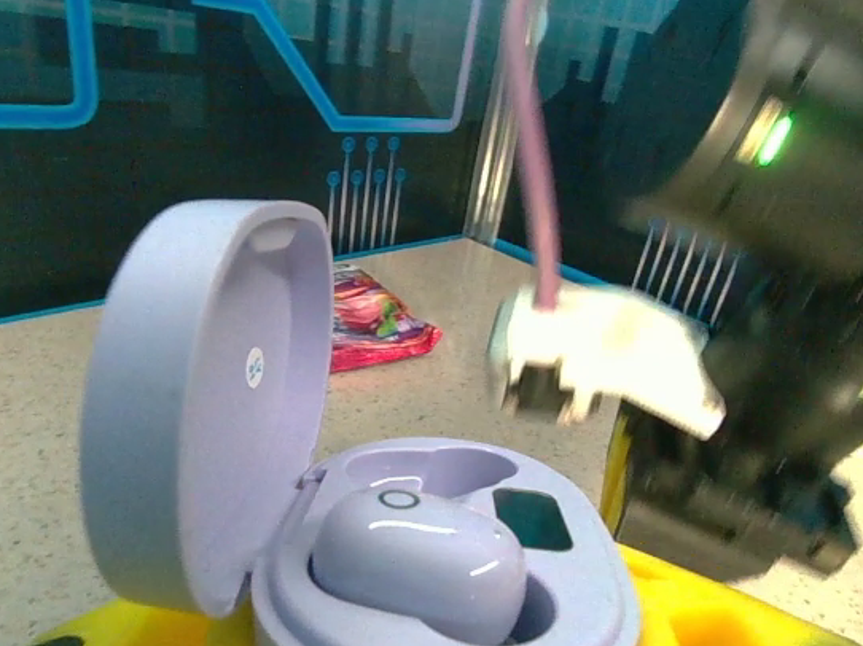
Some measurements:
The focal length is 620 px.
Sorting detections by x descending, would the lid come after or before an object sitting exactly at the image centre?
after

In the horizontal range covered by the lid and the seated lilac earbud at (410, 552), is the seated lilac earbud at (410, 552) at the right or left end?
right

